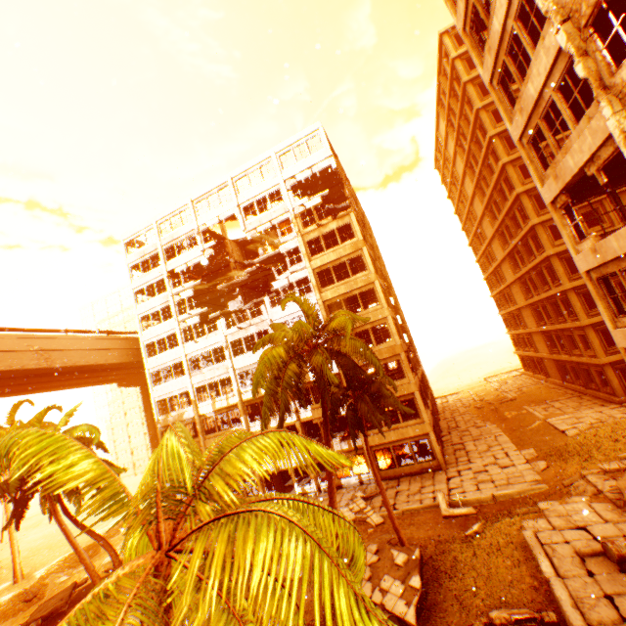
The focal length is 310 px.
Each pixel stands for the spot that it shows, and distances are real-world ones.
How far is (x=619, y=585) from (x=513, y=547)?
11.3ft

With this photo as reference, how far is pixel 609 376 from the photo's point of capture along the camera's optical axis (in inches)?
945

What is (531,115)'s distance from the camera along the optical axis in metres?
11.7

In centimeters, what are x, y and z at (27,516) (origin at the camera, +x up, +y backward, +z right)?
(-3822, -5866, -5343)

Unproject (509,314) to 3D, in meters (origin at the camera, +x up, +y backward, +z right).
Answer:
(-0.21, -43.91, 27.51)

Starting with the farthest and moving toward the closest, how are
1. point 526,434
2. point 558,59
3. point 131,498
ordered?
point 526,434
point 558,59
point 131,498

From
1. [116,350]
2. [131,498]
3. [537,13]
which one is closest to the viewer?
[131,498]

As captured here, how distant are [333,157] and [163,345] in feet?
87.8

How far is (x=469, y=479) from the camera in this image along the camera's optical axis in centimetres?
1956

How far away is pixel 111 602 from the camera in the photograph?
4.65 m

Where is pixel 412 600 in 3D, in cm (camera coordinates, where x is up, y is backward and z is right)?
(-1025, -1117, 354)

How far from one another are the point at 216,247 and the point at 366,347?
29.3 m

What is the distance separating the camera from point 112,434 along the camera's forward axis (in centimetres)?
7719

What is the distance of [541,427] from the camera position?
2406 cm

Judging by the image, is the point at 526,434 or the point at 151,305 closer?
the point at 526,434

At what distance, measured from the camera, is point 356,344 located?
13484 millimetres

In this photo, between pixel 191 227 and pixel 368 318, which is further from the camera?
pixel 191 227

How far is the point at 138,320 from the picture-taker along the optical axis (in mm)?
33469

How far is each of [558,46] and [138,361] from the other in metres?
39.9

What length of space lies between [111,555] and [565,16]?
35.1 metres

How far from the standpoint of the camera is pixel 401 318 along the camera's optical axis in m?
40.5

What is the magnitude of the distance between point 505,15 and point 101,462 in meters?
16.9

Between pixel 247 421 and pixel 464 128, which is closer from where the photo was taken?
pixel 247 421
